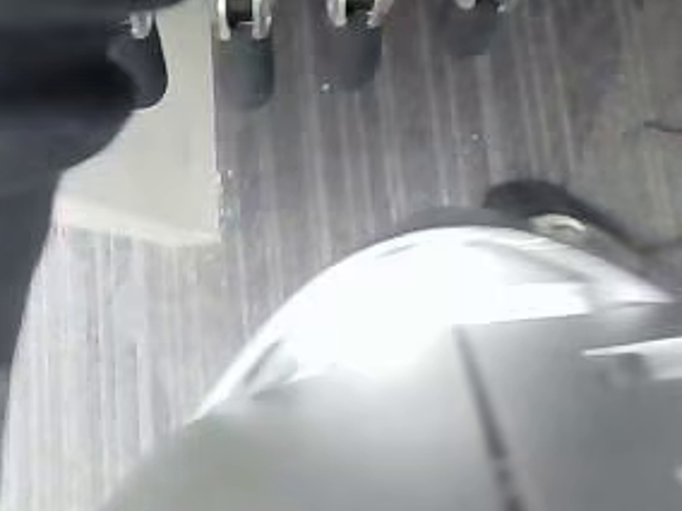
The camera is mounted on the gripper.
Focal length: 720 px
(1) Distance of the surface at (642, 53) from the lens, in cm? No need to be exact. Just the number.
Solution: 63
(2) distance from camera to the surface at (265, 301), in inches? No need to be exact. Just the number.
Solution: 26
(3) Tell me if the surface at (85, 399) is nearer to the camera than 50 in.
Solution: yes
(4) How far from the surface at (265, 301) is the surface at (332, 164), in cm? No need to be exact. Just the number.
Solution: 14
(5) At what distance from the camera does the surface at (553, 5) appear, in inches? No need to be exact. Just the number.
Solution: 25
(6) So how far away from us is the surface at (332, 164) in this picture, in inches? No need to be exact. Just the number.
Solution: 26
